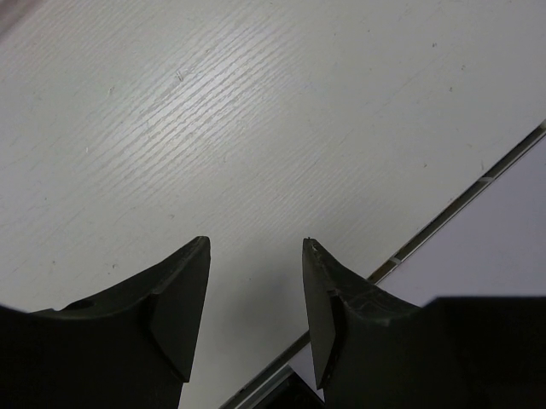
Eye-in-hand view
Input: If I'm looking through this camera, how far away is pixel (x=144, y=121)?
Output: 23.5 centimeters.
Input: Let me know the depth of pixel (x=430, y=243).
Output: 25.6 centimeters.
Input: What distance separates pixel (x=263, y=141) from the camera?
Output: 24.3 centimeters.
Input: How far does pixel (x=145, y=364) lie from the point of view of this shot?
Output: 7.6 centimeters.
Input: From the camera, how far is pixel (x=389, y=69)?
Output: 24.6 centimeters.
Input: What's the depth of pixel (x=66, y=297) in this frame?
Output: 24.0 centimeters.
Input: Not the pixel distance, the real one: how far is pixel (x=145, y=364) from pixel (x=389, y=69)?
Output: 24.9 centimeters.
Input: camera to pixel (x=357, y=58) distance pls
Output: 24.3 centimeters.
